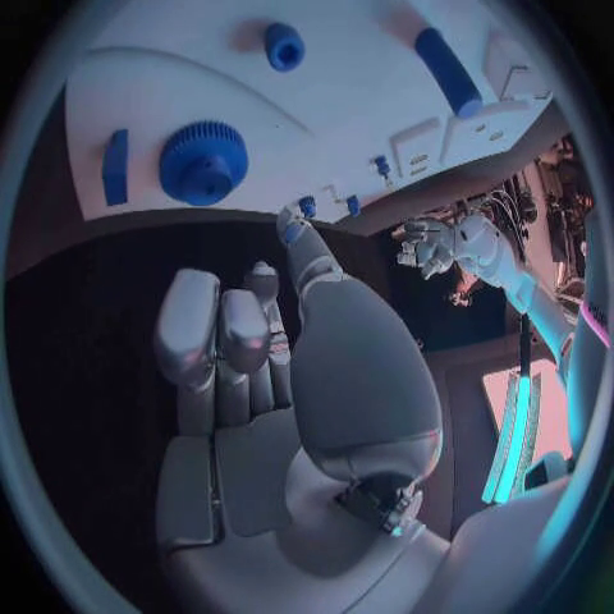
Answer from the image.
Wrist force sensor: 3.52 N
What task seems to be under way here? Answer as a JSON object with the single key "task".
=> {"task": "manipulating small parts on a board"}
Which is nearer to the camera, would you say: the spot at pixel [312, 193] or the spot at pixel [429, 321]? Answer in JSON.
=> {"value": "spot at pixel [312, 193]"}
Between the spot at pixel [440, 322] and the blue gear at [202, 163], what's closest to the camera? Answer in JSON.
=> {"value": "blue gear at [202, 163]"}
The blue gear at [202, 163] from the spot at pixel [188, 201], distance? Give it in cm. Answer in JSON.
=> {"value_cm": 2.9}
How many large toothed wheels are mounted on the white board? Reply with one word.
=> One
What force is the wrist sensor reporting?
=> 3.52 N
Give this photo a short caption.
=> Robot hand at a white task board
